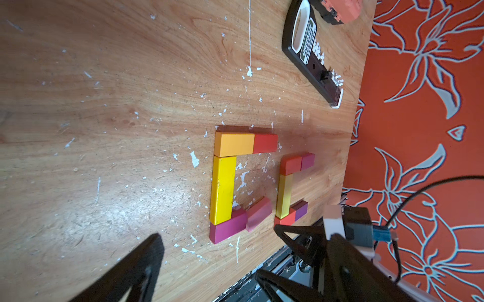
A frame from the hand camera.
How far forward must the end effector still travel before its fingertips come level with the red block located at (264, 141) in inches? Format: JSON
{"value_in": 7.3}
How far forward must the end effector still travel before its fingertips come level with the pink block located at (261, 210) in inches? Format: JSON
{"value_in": 6.4}
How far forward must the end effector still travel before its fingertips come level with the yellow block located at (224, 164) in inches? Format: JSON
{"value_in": 5.2}
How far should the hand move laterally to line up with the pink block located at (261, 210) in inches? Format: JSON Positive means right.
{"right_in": 1.2}
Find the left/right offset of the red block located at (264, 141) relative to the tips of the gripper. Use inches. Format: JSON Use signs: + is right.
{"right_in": 1.3}
